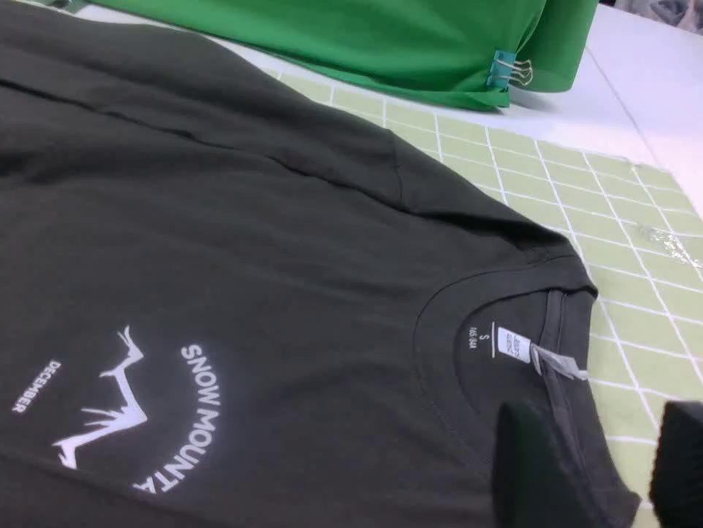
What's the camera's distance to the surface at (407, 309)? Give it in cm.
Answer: 37.6 cm
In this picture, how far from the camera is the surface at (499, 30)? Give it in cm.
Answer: 63.3 cm
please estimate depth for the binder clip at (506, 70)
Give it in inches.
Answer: 25.7 in
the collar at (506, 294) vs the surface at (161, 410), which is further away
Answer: the collar at (506, 294)
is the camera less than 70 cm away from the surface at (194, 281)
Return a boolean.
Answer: true
